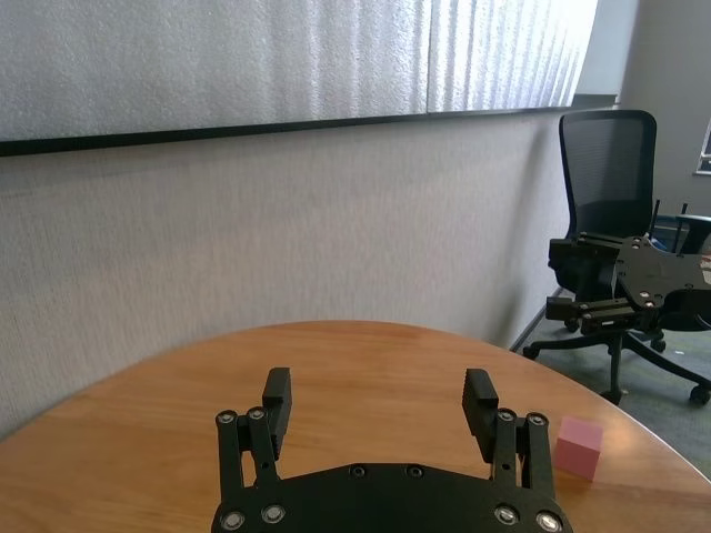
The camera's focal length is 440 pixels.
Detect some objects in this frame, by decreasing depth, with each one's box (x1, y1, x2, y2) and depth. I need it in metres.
black mesh office chair: [523, 110, 711, 404], 1.544 m
pink cube: [553, 416, 603, 481], 0.330 m

